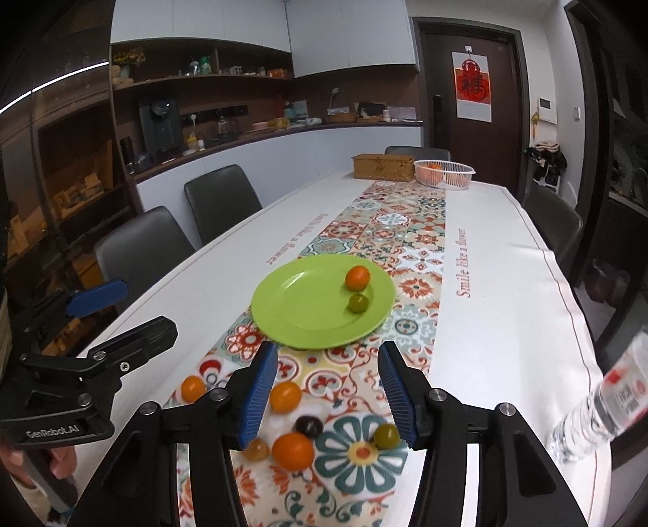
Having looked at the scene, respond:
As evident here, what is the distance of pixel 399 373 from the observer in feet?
0.31

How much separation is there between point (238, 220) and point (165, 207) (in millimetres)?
401

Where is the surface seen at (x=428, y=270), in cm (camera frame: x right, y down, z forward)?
(18.4, -1.5, 43.0)

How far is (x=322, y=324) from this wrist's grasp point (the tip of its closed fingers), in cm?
22.0

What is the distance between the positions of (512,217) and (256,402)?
833 mm

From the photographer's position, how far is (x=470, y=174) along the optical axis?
0.80 metres

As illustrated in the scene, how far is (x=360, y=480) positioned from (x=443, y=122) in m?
2.47

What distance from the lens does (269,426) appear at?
231 mm

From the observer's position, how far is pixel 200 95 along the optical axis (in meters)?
1.22

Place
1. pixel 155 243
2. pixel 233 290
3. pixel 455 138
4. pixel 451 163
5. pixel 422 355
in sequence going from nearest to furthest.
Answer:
pixel 422 355, pixel 233 290, pixel 155 243, pixel 451 163, pixel 455 138

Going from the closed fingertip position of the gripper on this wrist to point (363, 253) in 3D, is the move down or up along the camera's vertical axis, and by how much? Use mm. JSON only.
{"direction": "up", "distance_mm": 89}

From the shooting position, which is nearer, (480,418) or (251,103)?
(480,418)

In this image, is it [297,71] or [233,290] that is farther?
[297,71]

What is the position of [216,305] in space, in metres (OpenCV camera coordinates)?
(-0.199, 0.048, 0.412)

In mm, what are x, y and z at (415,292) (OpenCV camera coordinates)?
(142, 21, 387)

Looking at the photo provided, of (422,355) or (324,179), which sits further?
(324,179)

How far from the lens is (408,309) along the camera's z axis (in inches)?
14.07

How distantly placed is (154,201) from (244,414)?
112.4 centimetres

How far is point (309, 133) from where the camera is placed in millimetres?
1805

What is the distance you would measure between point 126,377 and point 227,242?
0.44 meters

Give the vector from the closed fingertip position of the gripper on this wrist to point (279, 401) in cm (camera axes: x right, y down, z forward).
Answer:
(-5.1, 9.0, 10.5)

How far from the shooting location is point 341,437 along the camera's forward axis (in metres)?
0.22

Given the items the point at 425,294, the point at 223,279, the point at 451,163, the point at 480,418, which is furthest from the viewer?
the point at 451,163

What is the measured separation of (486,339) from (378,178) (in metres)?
0.87

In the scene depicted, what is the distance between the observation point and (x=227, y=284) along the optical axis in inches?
18.29

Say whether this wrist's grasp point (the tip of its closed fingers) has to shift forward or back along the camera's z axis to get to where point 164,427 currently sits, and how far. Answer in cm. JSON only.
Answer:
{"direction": "back", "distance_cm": 7.1}

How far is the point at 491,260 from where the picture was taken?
1.424 feet
